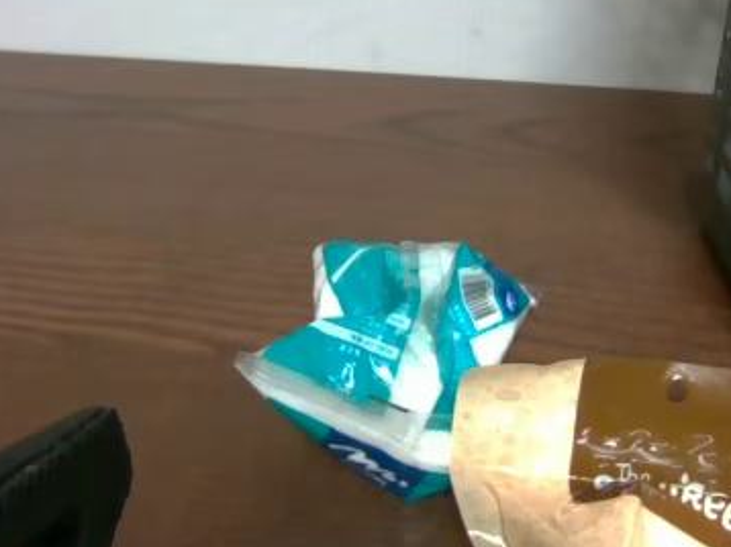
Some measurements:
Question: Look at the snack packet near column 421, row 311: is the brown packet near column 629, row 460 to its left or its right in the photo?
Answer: right

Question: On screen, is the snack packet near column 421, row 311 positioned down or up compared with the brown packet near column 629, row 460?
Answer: up

